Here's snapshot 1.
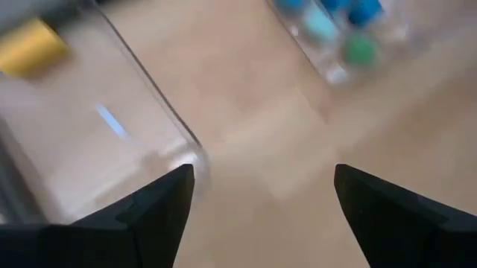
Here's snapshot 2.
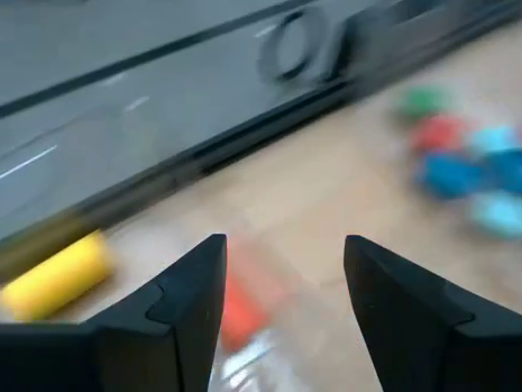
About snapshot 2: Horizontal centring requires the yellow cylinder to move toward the right.
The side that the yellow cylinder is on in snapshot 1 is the left.
